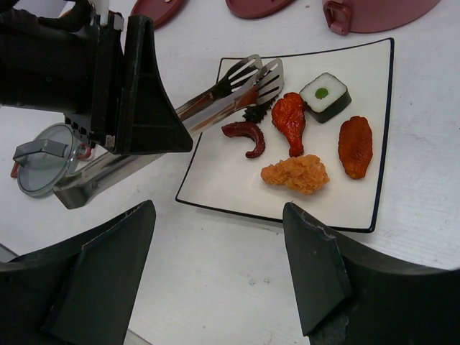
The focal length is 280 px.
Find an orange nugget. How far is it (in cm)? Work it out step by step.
Location: (294, 175)
Opposite edges: (270, 184), (326, 168)
Apparent size = √((326 - 270)² + (184 - 168)²) = 58 px
Real size ≈ 5.8 cm
Distance = focal length × real size / apparent size = 280 × 5.8 / 58 = 28.0 cm
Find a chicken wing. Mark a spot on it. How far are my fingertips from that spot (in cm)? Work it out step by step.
Where the fingertips would meet: pixel (218, 208), depth ≈ 14.9 cm
Chicken wing: pixel (356, 148), depth ≈ 26.9 cm
Forward = object depth - fingertip depth = 26.9 - 14.9 = 12.0 cm
Right of the fingertips ≈ 12.7 cm
Down from the fingertips ≈ -4.4 cm
Straight-line distance = √(forward² + right² + down²) = √(12.0² + 12.7² + (-4.4)²) = 18.0 cm
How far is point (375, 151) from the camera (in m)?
0.274
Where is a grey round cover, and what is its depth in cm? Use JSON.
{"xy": [43, 162], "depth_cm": 49.8}
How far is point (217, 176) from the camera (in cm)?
34.0
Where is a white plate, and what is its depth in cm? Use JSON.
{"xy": [230, 179], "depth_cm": 33.2}
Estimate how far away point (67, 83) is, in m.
0.185
